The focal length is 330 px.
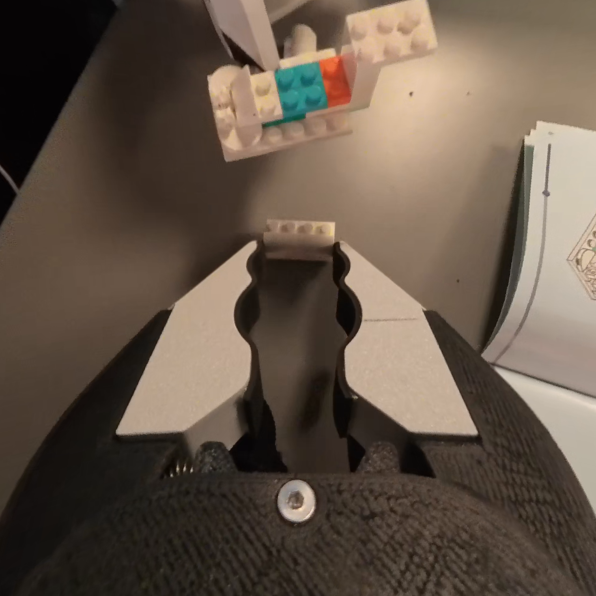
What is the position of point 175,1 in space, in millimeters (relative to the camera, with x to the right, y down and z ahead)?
(-75, -185, 188)

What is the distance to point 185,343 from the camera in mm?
85

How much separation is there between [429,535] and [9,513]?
6.6 centimetres

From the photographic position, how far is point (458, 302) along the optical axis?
0.496 feet

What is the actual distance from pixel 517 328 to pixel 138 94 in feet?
0.738

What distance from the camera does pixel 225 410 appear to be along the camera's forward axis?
0.230ft

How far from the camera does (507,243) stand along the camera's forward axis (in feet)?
0.505

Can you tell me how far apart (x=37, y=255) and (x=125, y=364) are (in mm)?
130

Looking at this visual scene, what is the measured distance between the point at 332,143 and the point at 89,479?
16.6 cm

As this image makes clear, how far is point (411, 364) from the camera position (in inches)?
3.11

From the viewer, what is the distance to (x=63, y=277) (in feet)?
0.535

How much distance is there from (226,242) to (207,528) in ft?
0.426

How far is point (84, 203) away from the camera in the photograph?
16.9 cm

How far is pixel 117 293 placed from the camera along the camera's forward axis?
0.526 ft

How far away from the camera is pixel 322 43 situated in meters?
0.178

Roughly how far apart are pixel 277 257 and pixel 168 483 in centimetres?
10.9

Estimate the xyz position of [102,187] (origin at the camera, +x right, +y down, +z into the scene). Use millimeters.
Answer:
(-103, -60, 170)

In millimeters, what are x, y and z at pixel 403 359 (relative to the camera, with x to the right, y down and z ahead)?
(26, 14, 80)
